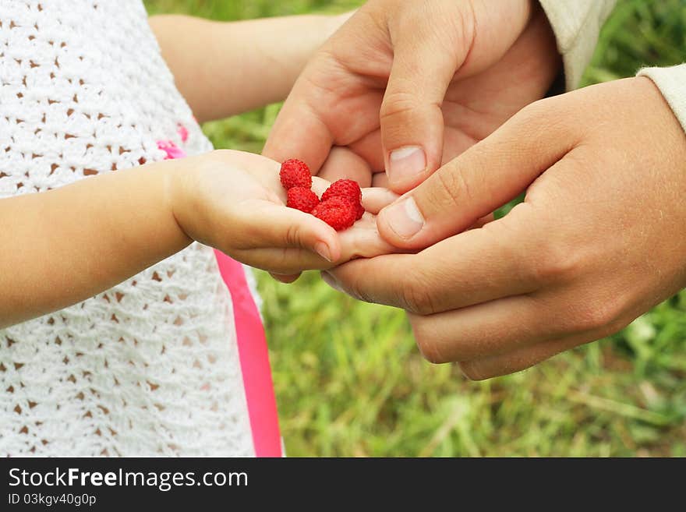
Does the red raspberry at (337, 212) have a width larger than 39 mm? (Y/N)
N.
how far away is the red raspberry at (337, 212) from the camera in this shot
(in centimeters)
It's roughly 57.3 cm from the lens.
